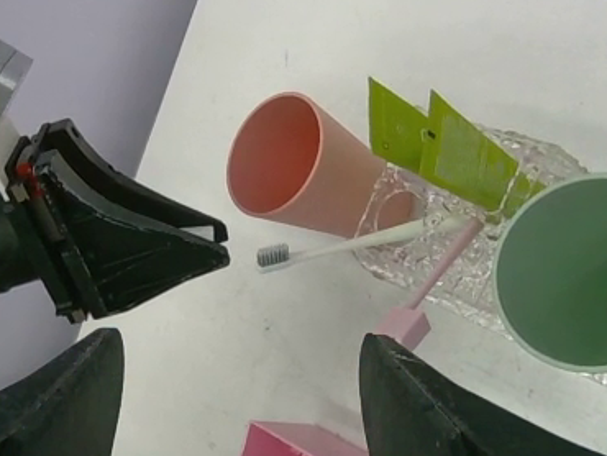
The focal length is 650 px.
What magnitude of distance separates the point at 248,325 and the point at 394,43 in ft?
0.92

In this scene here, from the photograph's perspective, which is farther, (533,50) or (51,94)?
(51,94)

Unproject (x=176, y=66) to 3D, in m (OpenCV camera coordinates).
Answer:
(-0.156, -0.196, 0.788)

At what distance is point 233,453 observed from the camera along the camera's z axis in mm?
573

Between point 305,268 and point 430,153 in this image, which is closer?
point 430,153

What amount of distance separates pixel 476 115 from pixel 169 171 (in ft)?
1.23

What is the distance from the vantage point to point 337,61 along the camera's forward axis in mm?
606

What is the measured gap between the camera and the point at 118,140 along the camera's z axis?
2.708 ft

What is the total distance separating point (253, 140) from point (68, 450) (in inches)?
15.23

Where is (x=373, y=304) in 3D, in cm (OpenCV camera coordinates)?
(5.4, 6.1, 51.5)

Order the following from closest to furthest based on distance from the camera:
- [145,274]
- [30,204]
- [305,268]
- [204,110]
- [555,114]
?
[30,204] < [145,274] < [555,114] < [305,268] < [204,110]

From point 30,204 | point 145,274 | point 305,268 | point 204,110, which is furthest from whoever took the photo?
point 204,110

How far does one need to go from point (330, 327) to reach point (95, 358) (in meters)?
0.43

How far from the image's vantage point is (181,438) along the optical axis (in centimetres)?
62.4

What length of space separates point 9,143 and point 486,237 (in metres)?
0.32

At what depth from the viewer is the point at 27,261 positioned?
34.6 centimetres

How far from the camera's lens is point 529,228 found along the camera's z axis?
319 mm

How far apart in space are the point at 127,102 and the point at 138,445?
16.75 inches

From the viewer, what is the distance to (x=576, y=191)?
12.01 inches

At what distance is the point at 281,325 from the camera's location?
1.884 feet

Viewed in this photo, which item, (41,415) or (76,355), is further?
(76,355)

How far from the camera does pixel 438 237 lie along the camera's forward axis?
0.46 m

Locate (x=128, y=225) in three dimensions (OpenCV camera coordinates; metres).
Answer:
(-0.097, -0.001, 0.351)
